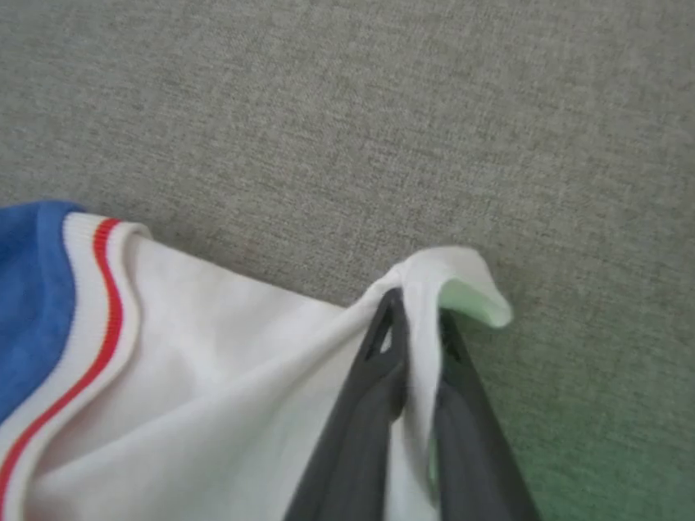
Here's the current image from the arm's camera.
Q1. What distance separates pixel (521, 259) from the camera?
A1. 8.3 cm.

Q2. Can you tell me whether pixel (70, 183) or pixel (295, 235) is closer to the camera?
A2. Pixel (295, 235).

Q3. camera to pixel (584, 364) distance pls
A3. 7.7 cm.

Q4. How far away from the viewer does pixel (304, 237) sit?
A4. 9.5 cm.

Q5. i need the depth for pixel (539, 88)
A5. 8.8 cm.

